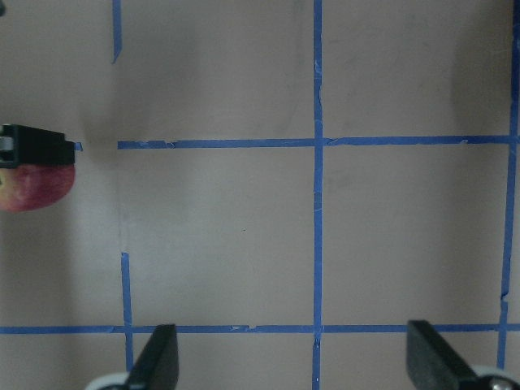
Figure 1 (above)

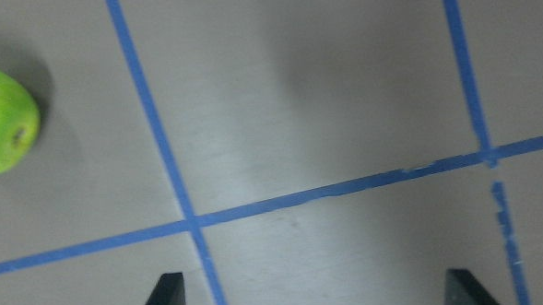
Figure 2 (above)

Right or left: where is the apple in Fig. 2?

left

